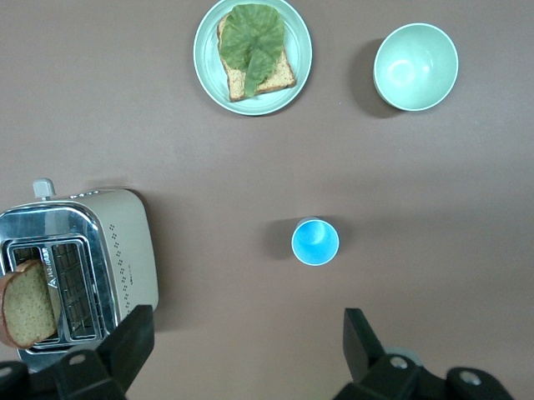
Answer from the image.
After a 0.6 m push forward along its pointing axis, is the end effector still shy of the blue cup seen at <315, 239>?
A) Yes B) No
B
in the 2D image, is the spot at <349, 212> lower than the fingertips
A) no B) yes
A
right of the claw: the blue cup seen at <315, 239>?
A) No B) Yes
B
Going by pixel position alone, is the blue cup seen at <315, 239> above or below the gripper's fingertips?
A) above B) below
A
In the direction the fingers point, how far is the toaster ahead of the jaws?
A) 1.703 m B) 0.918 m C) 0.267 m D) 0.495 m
C
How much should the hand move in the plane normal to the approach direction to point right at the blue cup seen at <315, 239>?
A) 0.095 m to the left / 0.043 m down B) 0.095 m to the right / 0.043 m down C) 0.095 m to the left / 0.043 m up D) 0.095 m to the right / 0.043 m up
B
